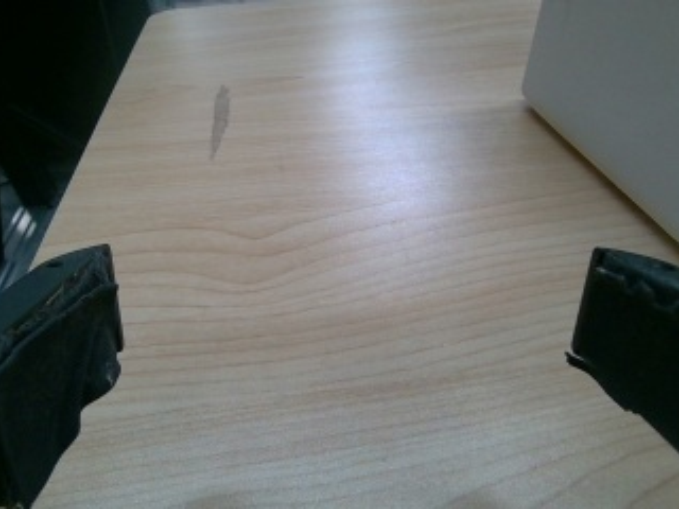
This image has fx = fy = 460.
Subtracting the depth of the bin located at (656, 117) from that of the spot at pixel (323, 51) gives 6.4 inches.
The picture puts the spot at pixel (209, 158) at a depth of 9.3 inches.
The spot at pixel (546, 476) appears at a camera distance of 4.8 inches.
Comparing the spot at pixel (548, 113) and the spot at pixel (663, 317), the smaller distance from the camera belongs to the spot at pixel (663, 317).
The real-world distance between the bin located at (656, 117) and the spot at pixel (15, 189) is approximately 57.0 inches.
